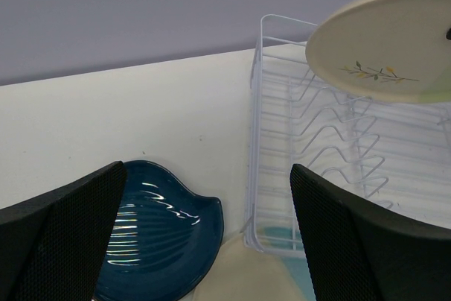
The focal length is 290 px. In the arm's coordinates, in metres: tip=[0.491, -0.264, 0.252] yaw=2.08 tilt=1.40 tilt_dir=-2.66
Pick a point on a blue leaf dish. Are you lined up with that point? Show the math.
Blue leaf dish: pixel (168, 230)
Spot straight below the gripper: (176, 240)
Gap right in the picture: about -0.011 m
Gap up in the picture: about 0.011 m
Picture right, in the arm's axes = (cos(yaw), sin(yaw)) = (cos(2.08), sin(2.08)) = (-0.487, 0.873)
Picture up, in the arm's axes = (-sin(yaw), cos(yaw)) = (-0.873, -0.487)
Move = gap right * picture right + gap up * picture up = -0.011 * (-0.487, 0.873) + 0.011 * (-0.873, -0.487) = (-0.004, -0.015) m
Goal = tip + move = (0.491, -0.264) + (-0.004, -0.015) = (0.487, -0.279) m
Distance to move = sqrt((-0.004)^2 + (-0.015)^2) = 0.016 m
Lined up (within 0.02 m)? 0.016 < 0.02, so yes
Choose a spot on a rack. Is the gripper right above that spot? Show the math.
Rack: pixel (388, 153)
Spot straight below the gripper: (176, 240)
Gap right in the picture: about 0.324 m
Gap up in the picture: about 0.147 m
Picture right, in the arm's axes = (cos(yaw), sin(yaw)) = (cos(2.08), sin(2.08)) = (-0.487, 0.873)
Picture up, in the arm's axes = (-sin(yaw), cos(yaw)) = (-0.873, -0.487)
Move = gap right * picture right + gap up * picture up = 0.324 * (-0.487, 0.873) + 0.147 * (-0.873, -0.487) = (-0.286, 0.211) m
Goal = tip + move = (0.491, -0.264) + (-0.286, 0.211) = (0.205, -0.053) m
Distance to move = sqrt((-0.286)^2 + 0.211^2) = 0.355 m
Lined up (within 0.02 m)? 0.355 >= 0.02, so no
